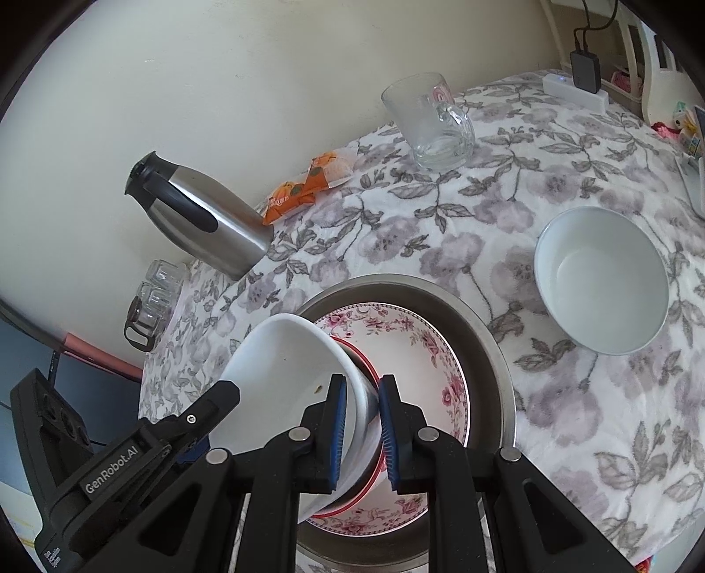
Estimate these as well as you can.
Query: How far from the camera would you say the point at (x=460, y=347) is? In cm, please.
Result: Roughly 16.0 cm.
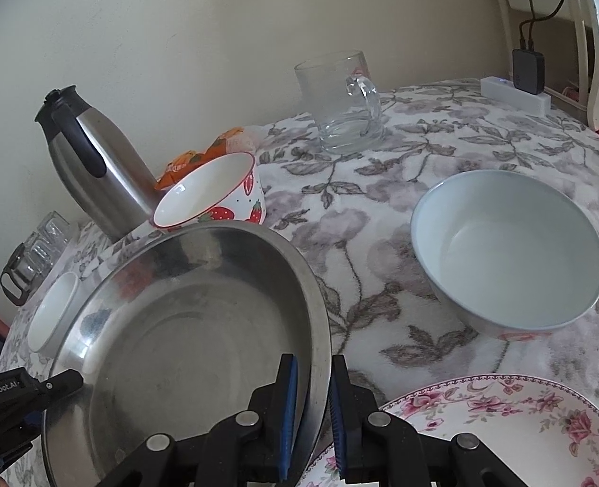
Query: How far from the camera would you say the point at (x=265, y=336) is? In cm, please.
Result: Roughly 16.1 cm.
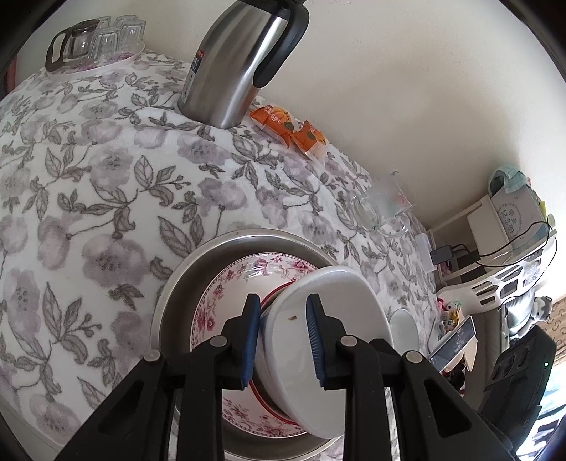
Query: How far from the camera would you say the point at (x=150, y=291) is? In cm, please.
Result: Roughly 18.0 cm.
